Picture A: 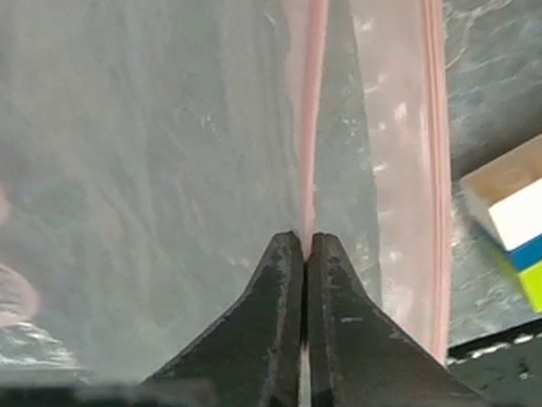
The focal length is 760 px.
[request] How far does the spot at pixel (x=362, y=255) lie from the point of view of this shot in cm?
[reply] About 29.4 cm
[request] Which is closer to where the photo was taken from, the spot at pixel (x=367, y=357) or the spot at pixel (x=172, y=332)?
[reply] The spot at pixel (x=367, y=357)
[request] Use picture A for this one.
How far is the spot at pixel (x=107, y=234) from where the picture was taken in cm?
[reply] About 27.7 cm
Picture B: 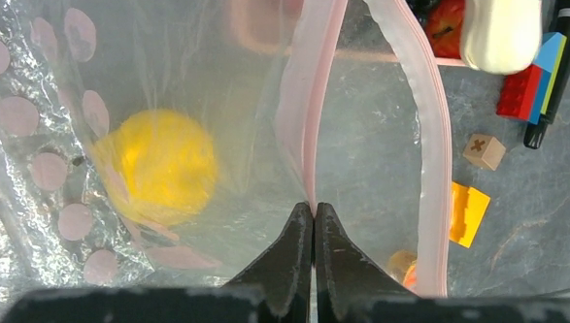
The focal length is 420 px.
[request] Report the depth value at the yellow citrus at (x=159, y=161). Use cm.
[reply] About 33.5 cm
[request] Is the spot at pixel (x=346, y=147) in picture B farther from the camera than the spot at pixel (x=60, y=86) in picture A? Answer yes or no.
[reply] Yes
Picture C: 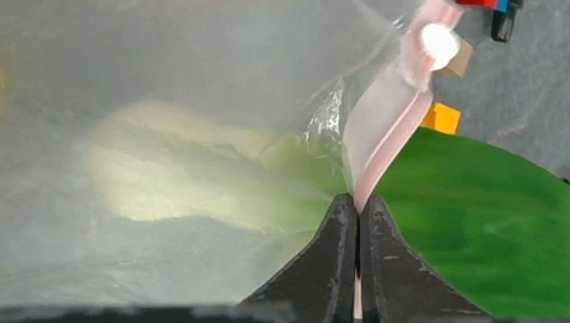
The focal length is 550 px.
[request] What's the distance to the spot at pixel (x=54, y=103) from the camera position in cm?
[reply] About 32.4 cm
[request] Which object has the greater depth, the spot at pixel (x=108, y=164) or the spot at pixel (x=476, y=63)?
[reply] The spot at pixel (x=476, y=63)
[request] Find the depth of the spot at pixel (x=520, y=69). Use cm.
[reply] About 59.1 cm
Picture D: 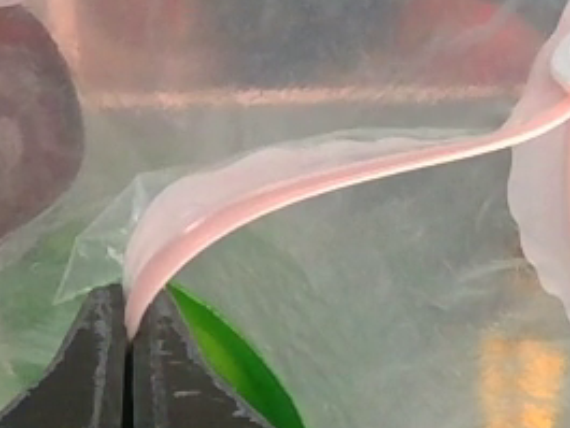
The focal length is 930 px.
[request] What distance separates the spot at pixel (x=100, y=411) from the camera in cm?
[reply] About 9.2 cm
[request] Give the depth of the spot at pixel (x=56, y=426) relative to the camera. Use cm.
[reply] About 8.8 cm
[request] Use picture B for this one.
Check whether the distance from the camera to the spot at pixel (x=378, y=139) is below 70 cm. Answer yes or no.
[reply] Yes
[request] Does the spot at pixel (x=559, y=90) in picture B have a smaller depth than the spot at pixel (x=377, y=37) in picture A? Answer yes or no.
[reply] No
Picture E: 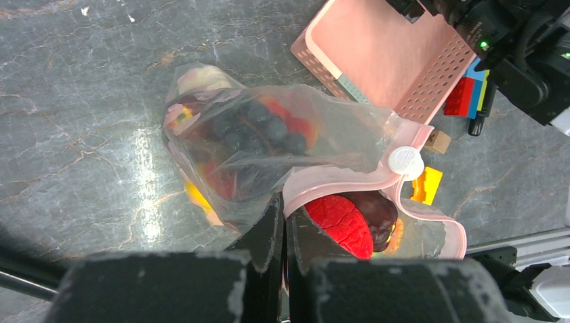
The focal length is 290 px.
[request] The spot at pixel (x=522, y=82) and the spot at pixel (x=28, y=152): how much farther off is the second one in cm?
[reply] About 6.1 cm
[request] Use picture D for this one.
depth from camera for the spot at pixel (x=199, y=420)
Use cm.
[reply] About 9.2 cm
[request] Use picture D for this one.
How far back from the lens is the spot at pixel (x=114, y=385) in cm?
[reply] About 10.2 cm
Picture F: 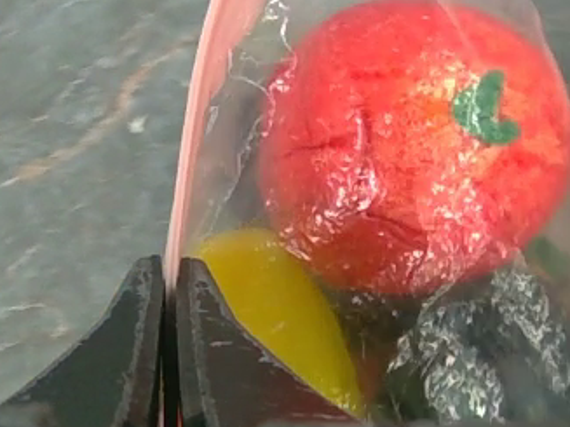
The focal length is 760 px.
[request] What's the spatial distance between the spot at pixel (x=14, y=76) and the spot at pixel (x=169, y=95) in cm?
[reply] About 11.9 cm
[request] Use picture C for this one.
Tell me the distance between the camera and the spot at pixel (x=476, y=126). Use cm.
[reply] About 56.2 cm
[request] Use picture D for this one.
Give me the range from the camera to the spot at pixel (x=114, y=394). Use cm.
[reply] About 10.0 cm
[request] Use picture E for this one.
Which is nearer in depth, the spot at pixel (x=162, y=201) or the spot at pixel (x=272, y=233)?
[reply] The spot at pixel (x=272, y=233)
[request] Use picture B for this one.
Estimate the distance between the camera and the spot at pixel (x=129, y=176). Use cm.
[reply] About 32.8 cm
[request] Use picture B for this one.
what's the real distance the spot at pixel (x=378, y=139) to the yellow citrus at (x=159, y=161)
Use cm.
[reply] About 21.3 cm
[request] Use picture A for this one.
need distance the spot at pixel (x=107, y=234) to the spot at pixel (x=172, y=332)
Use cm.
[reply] About 4.6 cm
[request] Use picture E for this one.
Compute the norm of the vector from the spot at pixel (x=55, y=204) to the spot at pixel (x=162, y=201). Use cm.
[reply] About 11.9 cm
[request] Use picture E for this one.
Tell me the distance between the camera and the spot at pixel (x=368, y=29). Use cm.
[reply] About 43.8 cm
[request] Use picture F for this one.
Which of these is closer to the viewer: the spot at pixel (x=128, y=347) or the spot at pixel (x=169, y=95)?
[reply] The spot at pixel (x=128, y=347)
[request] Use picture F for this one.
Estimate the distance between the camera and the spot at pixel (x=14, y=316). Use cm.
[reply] About 43.7 cm
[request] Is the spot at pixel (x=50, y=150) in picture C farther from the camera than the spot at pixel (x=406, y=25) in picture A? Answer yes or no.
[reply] Yes
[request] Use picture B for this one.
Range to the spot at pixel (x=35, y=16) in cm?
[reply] About 29.3 cm
